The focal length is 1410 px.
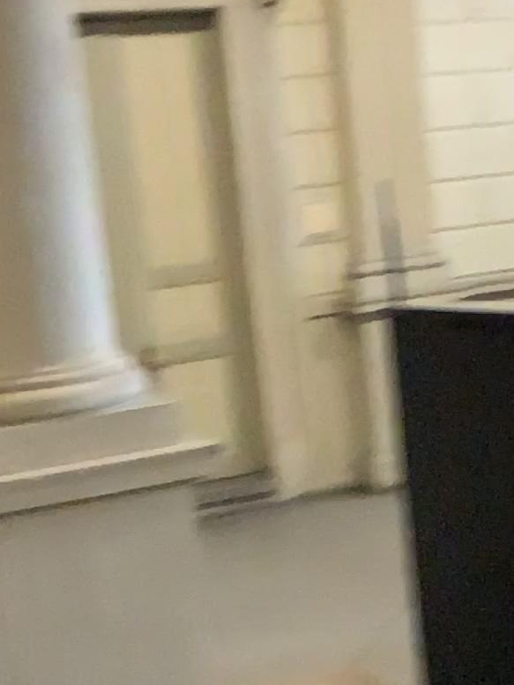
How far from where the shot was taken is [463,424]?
2102 millimetres

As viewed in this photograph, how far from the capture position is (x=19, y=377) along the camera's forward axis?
414 centimetres

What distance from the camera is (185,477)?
4222 mm

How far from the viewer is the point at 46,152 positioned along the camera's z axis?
413 centimetres

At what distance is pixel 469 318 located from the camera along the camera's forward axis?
2.05 meters

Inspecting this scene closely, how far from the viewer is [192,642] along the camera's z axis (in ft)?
14.3

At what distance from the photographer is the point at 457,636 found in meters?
2.19

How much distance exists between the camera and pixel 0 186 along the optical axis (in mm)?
4116

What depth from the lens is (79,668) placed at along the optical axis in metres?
4.18
